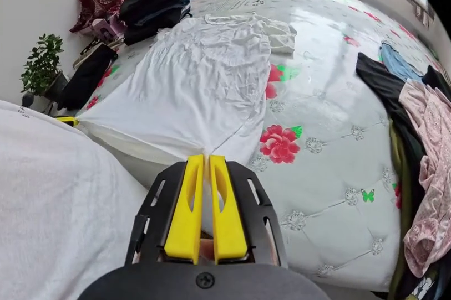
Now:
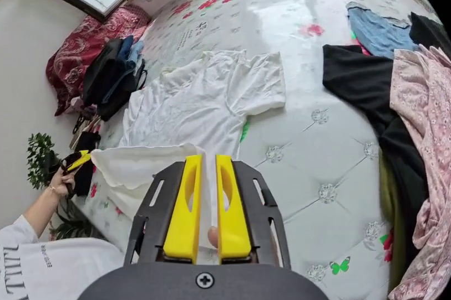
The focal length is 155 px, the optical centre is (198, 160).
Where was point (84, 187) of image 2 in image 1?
[79, 101]
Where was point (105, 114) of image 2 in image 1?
[131, 37]
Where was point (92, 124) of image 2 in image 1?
[112, 45]
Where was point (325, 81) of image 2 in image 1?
[356, 68]
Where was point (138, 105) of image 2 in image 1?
[179, 34]
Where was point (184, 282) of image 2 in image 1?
on the gripper
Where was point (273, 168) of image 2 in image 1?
[315, 101]
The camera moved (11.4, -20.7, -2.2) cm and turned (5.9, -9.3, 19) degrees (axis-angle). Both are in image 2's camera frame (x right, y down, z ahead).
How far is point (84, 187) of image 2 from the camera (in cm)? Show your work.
Match in image 1: (79, 101)
Lens distortion: too large to triangulate
Estimated depth: about 77.1 cm
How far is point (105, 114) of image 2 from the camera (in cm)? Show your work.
Match in image 1: (131, 37)
Lens distortion: too large to triangulate
Estimated depth: about 83.1 cm
